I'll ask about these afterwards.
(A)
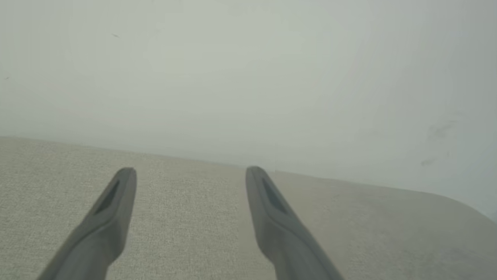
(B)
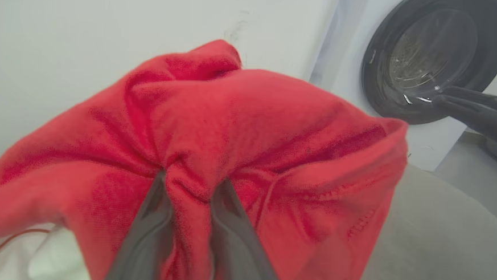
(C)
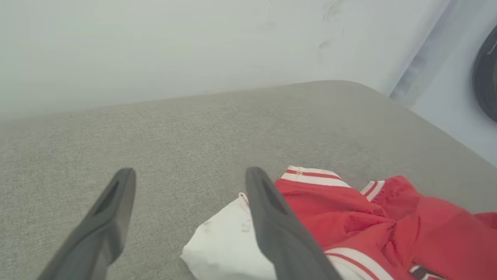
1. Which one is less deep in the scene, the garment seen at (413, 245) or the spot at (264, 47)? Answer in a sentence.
The nearer one is the garment seen at (413, 245).
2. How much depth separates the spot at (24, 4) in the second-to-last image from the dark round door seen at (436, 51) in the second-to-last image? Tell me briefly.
Close to 63.2cm.
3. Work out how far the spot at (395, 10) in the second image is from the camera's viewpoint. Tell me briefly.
Around 106.7cm.
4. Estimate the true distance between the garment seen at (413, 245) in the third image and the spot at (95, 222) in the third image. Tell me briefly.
roughly 24.4cm
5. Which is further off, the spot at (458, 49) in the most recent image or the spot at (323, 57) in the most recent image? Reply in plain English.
The spot at (458, 49) in the most recent image, I'd say.
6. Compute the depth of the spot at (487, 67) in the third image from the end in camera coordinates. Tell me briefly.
Roughly 77.4cm from the viewpoint.
